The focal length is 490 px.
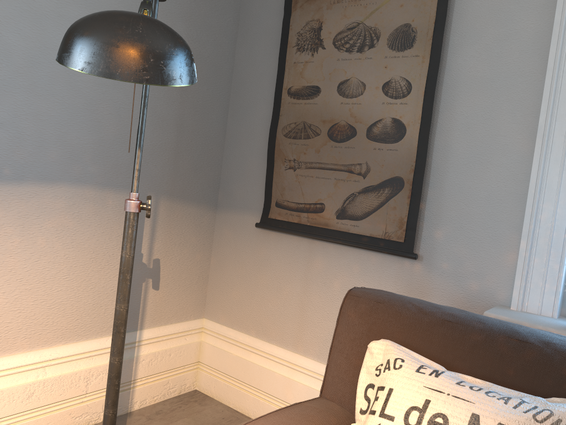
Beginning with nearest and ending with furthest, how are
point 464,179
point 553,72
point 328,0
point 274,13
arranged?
point 553,72 → point 464,179 → point 328,0 → point 274,13

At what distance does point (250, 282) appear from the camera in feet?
7.72

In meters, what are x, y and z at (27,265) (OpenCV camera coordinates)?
(-0.93, 0.20, 1.78)

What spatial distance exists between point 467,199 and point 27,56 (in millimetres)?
1614

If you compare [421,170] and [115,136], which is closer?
[421,170]

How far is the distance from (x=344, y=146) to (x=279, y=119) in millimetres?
375

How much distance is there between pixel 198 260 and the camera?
2.45m

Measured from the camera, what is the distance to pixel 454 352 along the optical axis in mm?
1155

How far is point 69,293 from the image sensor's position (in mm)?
1924

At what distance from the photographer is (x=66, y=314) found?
1.93 metres

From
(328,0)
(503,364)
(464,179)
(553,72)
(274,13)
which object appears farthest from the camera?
(274,13)

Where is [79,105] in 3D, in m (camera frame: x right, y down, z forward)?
(-0.77, -0.39, 1.86)

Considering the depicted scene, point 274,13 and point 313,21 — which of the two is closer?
point 313,21

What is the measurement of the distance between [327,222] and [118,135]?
0.93m

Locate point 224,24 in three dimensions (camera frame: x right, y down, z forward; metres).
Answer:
(-0.29, -0.90, 2.38)

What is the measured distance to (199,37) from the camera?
2.27 metres

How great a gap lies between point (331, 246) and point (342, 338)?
77cm

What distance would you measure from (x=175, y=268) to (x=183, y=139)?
0.61m

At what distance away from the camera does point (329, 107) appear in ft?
6.78

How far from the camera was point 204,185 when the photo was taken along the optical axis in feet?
7.93

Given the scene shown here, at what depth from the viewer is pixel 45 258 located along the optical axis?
183 centimetres

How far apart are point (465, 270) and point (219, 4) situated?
5.37ft

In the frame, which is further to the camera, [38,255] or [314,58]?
[314,58]
